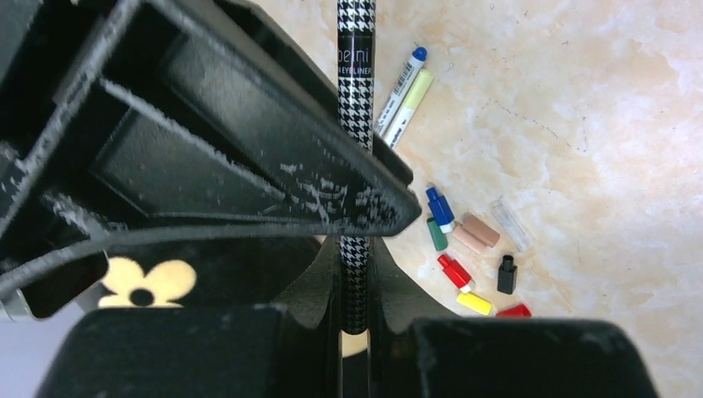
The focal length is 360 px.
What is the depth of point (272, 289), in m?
0.398
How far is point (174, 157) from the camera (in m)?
0.091
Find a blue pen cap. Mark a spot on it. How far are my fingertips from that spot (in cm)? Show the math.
Where the fingertips would meet: at (357, 245), depth ~ 14.9 cm
Blue pen cap: at (440, 209), depth ~ 31.2 cm
Ahead = object depth - fingertip depth = 31.2 - 14.9 = 16.3 cm
Right of the fingertips ~ 7.2 cm
Down from the fingertips ~ -1.0 cm
Total distance = sqrt(ahead**2 + right**2 + down**2) = sqrt(16.3**2 + 7.2**2 + (-1.0)**2) = 17.8 cm
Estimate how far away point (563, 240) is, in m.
0.267
